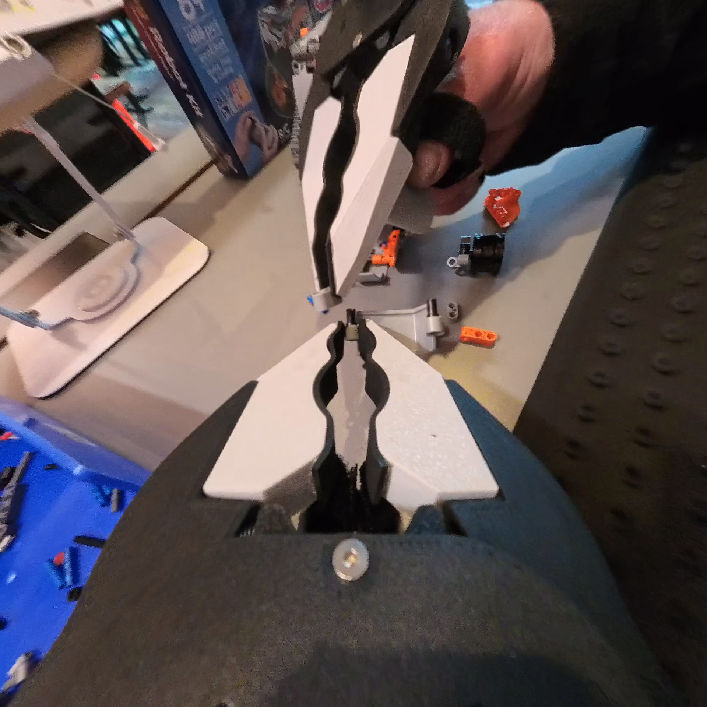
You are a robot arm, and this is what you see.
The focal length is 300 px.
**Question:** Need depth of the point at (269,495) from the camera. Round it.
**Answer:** 6 cm or so.

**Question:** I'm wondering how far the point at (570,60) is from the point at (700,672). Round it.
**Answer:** approx 27 cm

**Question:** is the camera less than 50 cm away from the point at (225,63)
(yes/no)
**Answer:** Yes.

